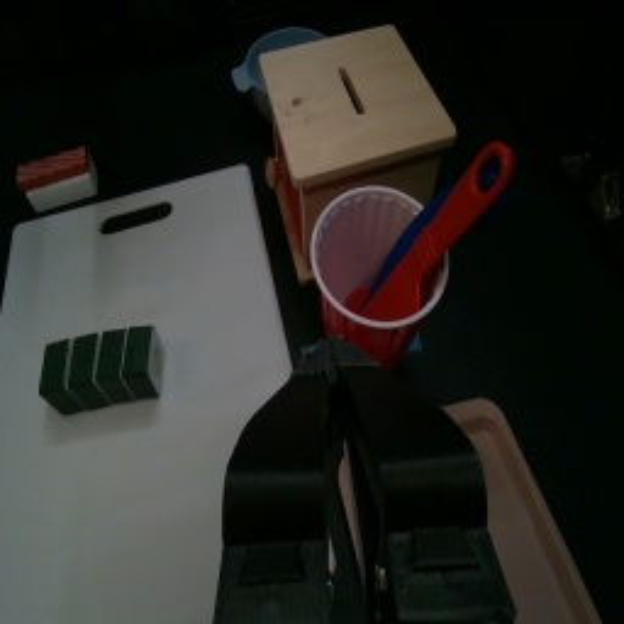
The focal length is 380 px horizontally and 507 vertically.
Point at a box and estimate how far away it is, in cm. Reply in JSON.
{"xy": [354, 108], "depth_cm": 36.2}
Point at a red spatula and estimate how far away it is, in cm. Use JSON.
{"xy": [400, 296], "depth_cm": 28.6}
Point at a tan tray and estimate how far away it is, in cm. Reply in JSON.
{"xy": [544, 583], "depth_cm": 28.3}
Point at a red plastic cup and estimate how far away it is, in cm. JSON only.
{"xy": [352, 240], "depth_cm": 32.7}
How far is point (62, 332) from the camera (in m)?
0.380
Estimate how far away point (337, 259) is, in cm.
32.8
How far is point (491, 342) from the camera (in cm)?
37.7
